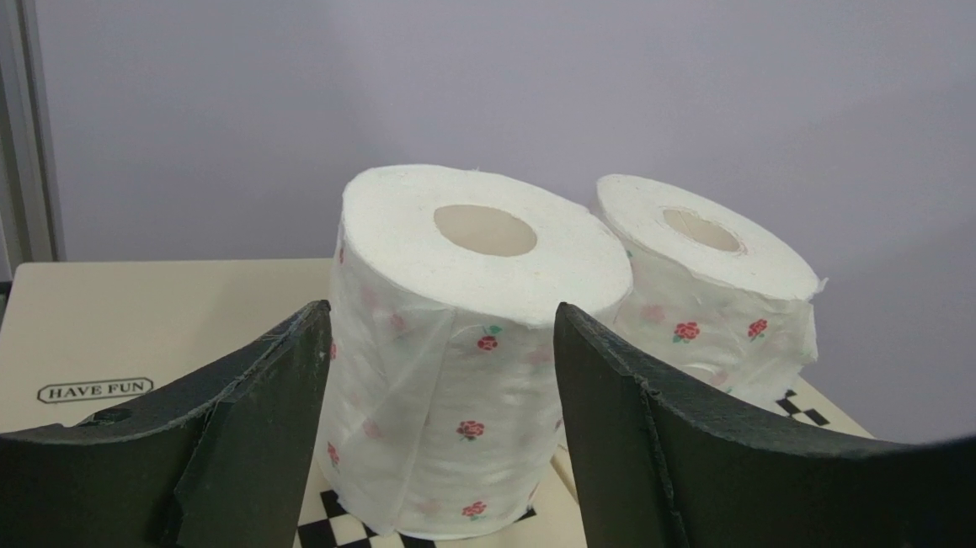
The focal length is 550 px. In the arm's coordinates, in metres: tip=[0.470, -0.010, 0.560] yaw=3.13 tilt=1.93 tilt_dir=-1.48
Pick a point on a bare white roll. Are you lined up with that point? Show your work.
Bare white roll: at (439, 431)
Spot straight below the gripper: (442, 319)
Offset right in the picture ~ 0.012 m
Offset up in the picture ~ 0.008 m (as if seen from straight overhead; perspective puts the point's pixel below the landing spot)
Picture right, in the arm's axes = (cos(yaw), sin(yaw)) = (cos(3.13), sin(3.13)) = (-1.000, 0.012)
Picture up, in the arm's axes = (-sin(yaw), cos(yaw)) = (-0.012, -1.000)
Move = offset right * picture right + offset up * picture up = 0.012 * (-1.000, 0.012) + 0.008 * (-0.012, -1.000) = (-0.012, -0.008) m
Target = tip + move = (0.470, -0.010) + (-0.012, -0.008) = (0.458, -0.018) m
Length of the move = sqrt((-0.012)**2 + (-0.008)**2) = 0.014 m
Lined up (within 0.02 m)? 0.014 < 0.02, so yes
